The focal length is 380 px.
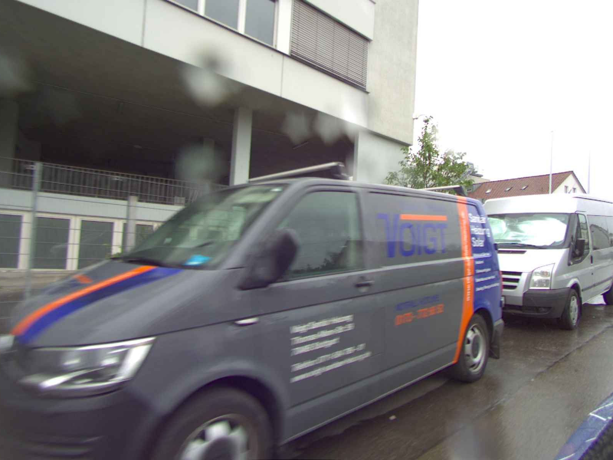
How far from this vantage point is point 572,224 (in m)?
6.50

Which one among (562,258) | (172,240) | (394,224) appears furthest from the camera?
(562,258)

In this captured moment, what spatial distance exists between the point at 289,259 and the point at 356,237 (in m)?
0.82

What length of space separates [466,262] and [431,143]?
32.7 ft

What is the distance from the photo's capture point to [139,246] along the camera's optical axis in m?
3.20

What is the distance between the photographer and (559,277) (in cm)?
585

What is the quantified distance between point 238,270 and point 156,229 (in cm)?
88

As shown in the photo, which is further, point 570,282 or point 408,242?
point 570,282

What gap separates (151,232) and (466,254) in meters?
3.03

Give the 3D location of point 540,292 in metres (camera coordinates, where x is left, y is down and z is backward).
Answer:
(-3.51, 0.90, -5.83)

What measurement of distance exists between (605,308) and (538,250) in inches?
117

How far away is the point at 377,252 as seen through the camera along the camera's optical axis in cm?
290

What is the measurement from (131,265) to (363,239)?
5.25 feet

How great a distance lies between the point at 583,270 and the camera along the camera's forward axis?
635 centimetres

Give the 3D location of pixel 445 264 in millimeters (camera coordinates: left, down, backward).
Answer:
(-1257, 301, -3488)

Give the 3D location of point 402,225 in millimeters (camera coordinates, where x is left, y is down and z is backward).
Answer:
(-798, -36, -3201)

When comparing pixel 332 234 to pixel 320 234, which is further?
pixel 320 234

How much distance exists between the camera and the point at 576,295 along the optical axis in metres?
6.14

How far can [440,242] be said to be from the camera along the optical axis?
11.6 ft

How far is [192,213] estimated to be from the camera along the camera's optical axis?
3.51 metres

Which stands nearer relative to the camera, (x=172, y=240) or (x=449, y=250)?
(x=172, y=240)

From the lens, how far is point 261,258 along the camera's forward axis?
3856 mm

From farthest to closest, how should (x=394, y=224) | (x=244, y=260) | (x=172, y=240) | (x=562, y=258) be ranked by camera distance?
(x=562, y=258) > (x=244, y=260) > (x=172, y=240) > (x=394, y=224)
